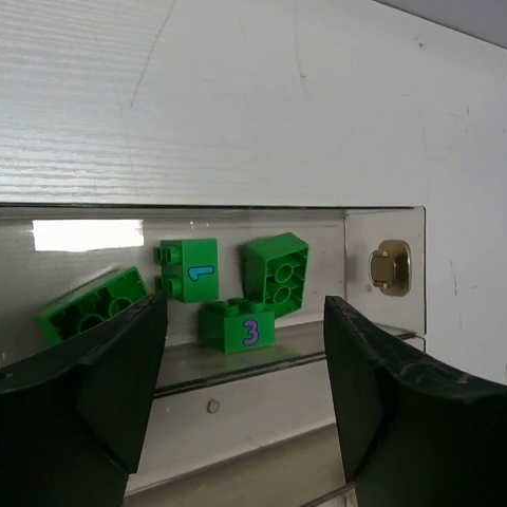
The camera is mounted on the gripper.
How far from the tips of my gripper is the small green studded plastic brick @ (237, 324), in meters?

0.074 meters

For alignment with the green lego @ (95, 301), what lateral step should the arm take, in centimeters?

left 7.0 centimeters

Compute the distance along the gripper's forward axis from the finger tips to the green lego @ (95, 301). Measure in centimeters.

2.3 centimeters

